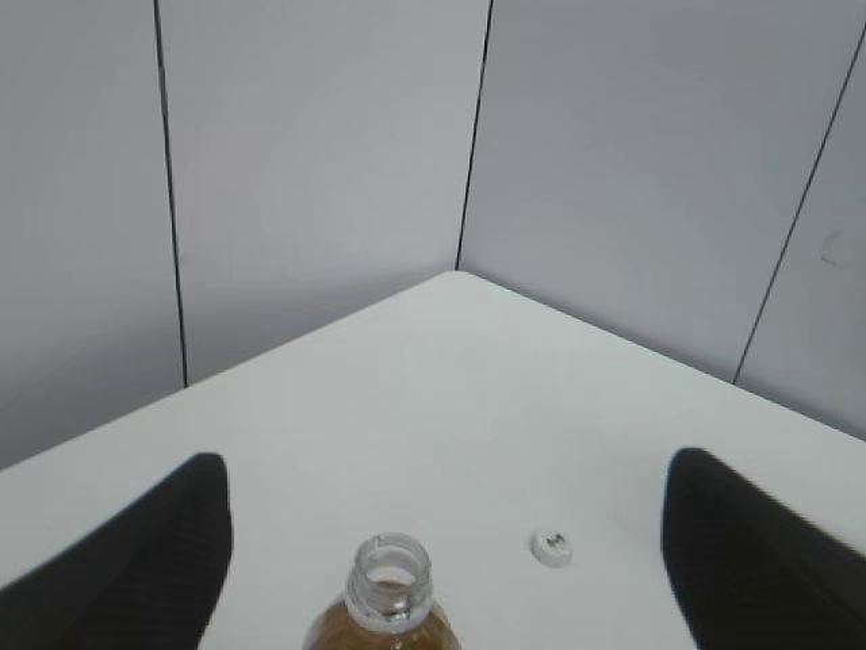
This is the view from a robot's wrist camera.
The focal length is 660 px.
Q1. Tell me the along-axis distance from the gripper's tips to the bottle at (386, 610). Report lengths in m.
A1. 0.069 metres

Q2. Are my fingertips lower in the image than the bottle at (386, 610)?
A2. no

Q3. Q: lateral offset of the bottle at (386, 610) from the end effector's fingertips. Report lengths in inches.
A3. 0.7 inches left

